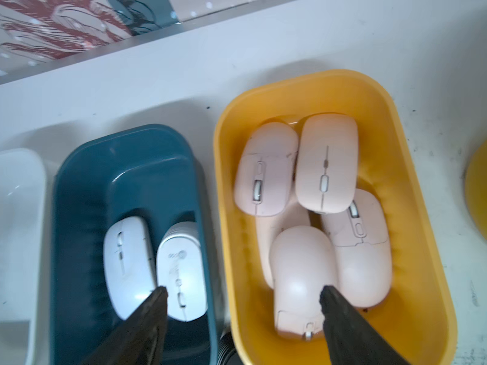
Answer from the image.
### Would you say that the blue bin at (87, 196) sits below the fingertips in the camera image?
no

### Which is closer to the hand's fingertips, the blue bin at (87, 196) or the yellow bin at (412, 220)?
yellow bin

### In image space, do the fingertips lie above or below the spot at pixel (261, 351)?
above

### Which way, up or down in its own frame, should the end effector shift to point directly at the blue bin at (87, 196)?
down

